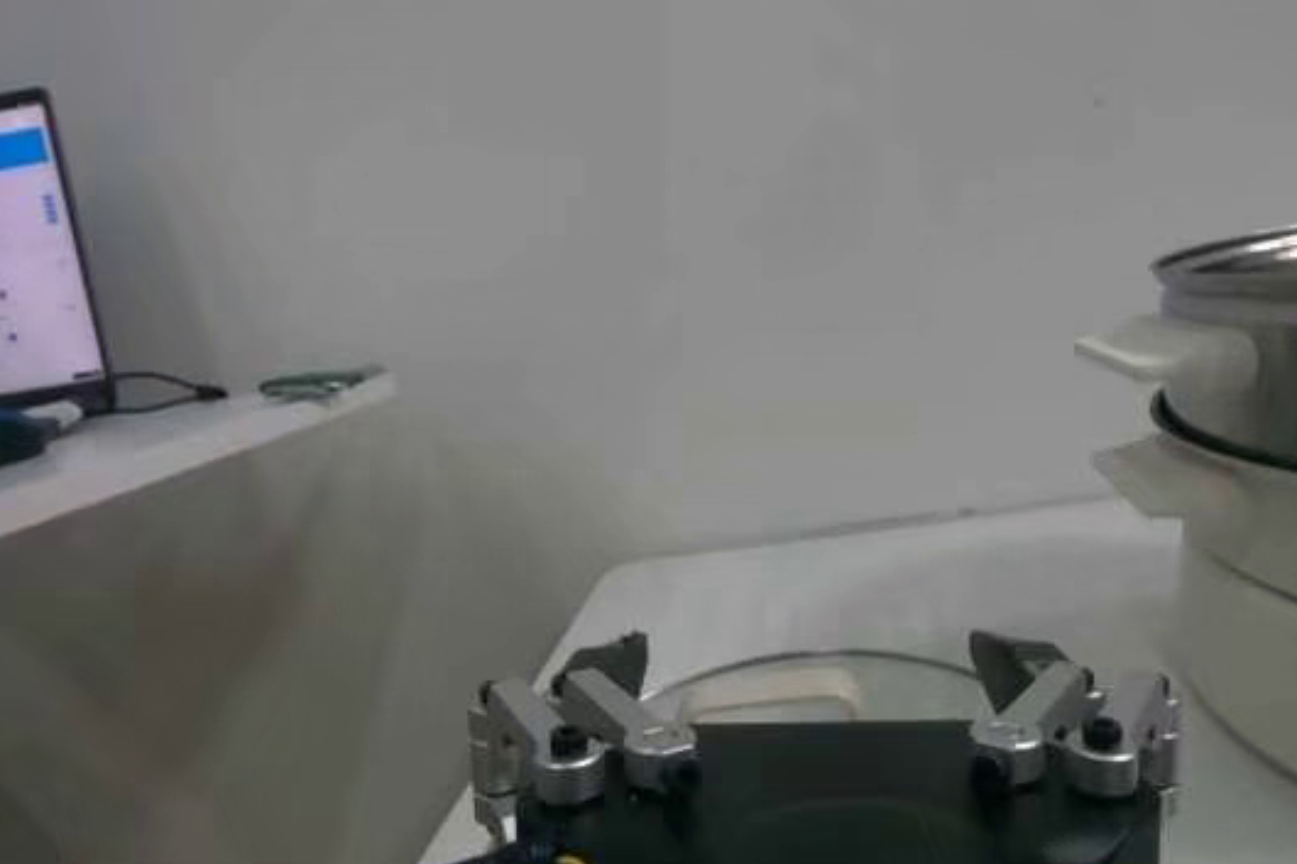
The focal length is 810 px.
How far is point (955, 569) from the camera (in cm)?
60.9
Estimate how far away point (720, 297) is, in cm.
68.4
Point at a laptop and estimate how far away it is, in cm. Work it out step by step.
Location: (33, 248)
Endpoints: (44, 91), (44, 390)
Span in the image = 390 - 91 = 299 px
True span ~ 24.3 cm
Depth = focal length * true span / span in the image = 810 * 24.3 / 299 = 65.8 cm
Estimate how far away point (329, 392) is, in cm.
52.4
